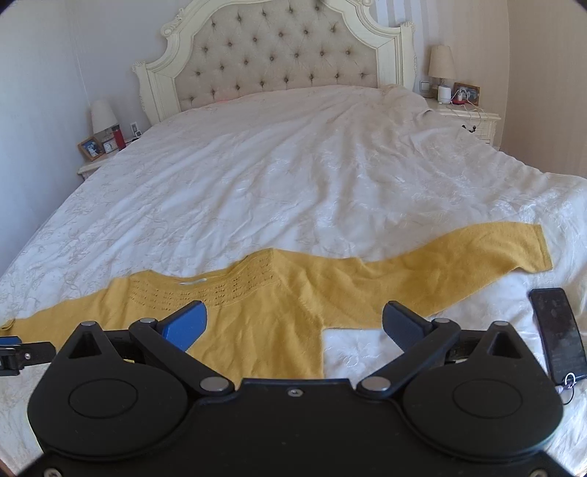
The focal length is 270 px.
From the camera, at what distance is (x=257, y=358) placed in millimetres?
331

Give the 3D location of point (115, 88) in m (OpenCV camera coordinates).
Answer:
(-1.303, -1.094, 1.402)

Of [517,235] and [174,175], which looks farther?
[174,175]

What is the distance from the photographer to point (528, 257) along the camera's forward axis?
29.7 cm

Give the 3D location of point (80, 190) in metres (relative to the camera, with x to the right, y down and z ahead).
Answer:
(-0.833, -0.194, 0.792)

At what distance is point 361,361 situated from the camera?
12.23 inches

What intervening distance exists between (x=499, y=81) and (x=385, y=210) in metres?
2.005

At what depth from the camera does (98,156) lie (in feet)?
4.831

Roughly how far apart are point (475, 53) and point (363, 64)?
925mm

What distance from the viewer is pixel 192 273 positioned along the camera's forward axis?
0.465 metres

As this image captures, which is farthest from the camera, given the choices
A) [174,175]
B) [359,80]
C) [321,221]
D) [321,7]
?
[359,80]

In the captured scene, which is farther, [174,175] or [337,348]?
[174,175]

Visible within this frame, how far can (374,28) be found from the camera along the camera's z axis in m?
1.236

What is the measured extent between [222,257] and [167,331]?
40.5cm

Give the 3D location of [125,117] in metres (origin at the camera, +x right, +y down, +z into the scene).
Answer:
(-1.256, -0.903, 1.559)

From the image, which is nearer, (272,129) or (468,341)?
(468,341)

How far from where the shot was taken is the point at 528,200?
0.364m

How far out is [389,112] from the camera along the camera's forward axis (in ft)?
3.297

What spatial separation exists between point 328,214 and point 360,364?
0.313 m

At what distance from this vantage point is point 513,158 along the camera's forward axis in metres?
0.576

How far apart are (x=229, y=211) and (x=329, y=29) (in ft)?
4.571

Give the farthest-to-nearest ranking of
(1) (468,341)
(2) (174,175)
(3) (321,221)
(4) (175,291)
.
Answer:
(2) (174,175) > (3) (321,221) > (4) (175,291) > (1) (468,341)

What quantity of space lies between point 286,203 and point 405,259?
0.959 ft
